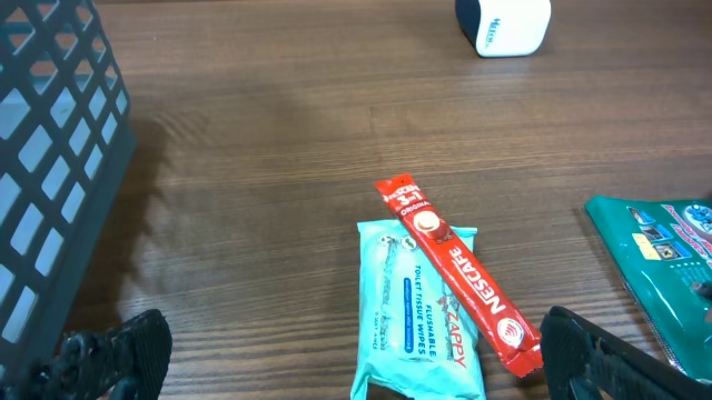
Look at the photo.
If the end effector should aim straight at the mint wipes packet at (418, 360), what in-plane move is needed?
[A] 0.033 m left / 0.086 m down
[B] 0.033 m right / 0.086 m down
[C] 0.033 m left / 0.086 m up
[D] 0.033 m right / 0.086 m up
[B]
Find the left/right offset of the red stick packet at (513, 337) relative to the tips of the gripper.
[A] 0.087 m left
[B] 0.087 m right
[B]
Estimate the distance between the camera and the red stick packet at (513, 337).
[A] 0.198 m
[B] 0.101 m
[A]
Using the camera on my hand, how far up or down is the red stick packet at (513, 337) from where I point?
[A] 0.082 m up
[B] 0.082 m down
[B]
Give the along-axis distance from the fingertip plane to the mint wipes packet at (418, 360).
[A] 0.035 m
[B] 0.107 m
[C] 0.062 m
[C]
